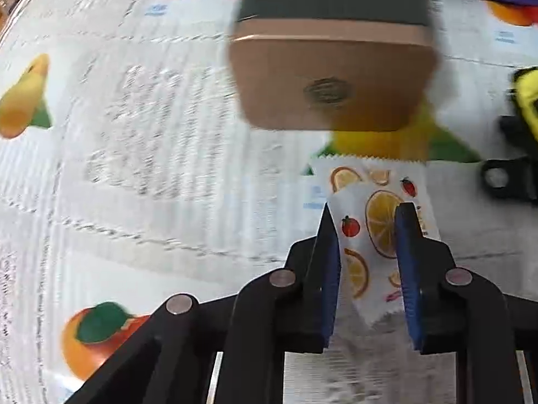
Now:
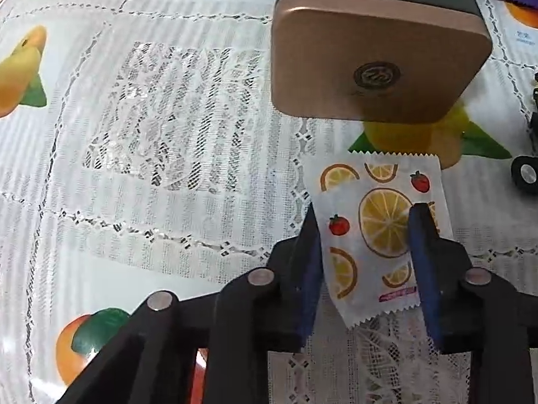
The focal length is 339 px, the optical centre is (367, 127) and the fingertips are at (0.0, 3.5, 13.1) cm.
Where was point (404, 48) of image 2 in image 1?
[351, 65]
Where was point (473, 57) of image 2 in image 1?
[422, 68]
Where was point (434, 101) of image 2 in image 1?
[392, 111]
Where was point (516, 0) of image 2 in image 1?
out of view
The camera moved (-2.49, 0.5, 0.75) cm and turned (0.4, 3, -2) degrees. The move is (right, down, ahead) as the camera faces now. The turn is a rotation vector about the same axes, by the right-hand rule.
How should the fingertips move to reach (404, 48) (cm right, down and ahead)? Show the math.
In image 1: (351, 65)
Lens distortion: small
Corrected for the turn = (351, 65) rotated by (-0.4, -3, 2) degrees = (335, 66)
Parallax in x = 335 − 404 = -69 px
Pixels from centre = 335 − 367 = -32 px
Depth = (focal length × move right − pixels from centre × move ahead) / parallax = (339 × (-2.49) − (-32) × 0.75) / (-69) = (-844.11 − (-24)) / (-69) = -820.11 / (-69) = 11.9 cm
Right of the camera = (x − centre x) × depth / focal length = (404 − 367) × 11.9 / 339 = 1.3 cm
Down from the camera = (y − centre y) × depth / focal length = (48 − 127) × 11.9 / 339 = -2.8 cm
From the fingertips = (right, down, depth) − fingertips = (1.3, -2.8, 11.9) − (0.0, 3.5, 13.1) = (1.3, -6.3, -1.2) cm
Would the fingertips close on that exact spot? no
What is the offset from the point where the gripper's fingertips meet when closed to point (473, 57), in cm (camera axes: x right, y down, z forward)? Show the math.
In image 1: (422, 68)
Lens distortion: small
Corrected for the turn = (422, 68) rotated by (-0.4, -3, 2) degrees = (406, 72)
Parallax in x = 406 − 473 = -67 px
Pixels from centre = 406 − 367 = 39 px
Depth = (focal length × move right − pixels from centre × move ahead) / parallax = (339 × (-2.49) − 39 × 0.75) / (-67) = (-844.11 − 29.25) / (-67) = -873.36 / (-67) = 13.0 cm
Right of the camera ≈ 4.3 cm
Down from the camera ≈ -2.8 cm
From the fingertips = (right, down, depth) − fingertips = (4.3, -2.8, 13.0) − (0.0, 3.5, 13.1) = (4.3, -6.3, -0.1) cm
Would the fingertips close on that exact spot? no
